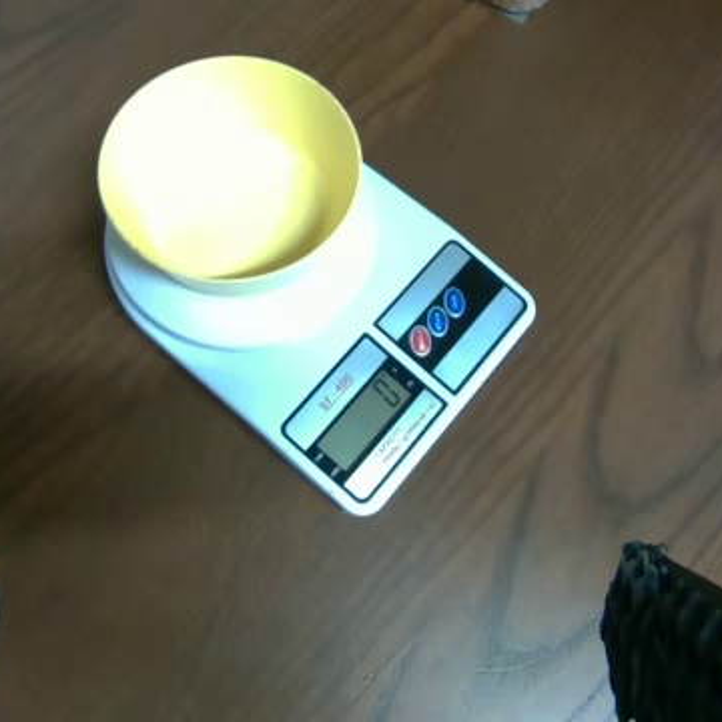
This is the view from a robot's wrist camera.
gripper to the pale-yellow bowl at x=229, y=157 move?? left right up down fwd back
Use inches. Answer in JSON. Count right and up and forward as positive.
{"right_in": -1.5, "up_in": 0.8, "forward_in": 10.9}

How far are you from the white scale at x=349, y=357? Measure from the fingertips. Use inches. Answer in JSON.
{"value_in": 9.3}

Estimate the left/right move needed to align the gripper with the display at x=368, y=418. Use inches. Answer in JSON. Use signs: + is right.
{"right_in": 1.2}

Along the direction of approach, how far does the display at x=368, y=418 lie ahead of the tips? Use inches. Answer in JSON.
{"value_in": 8.1}

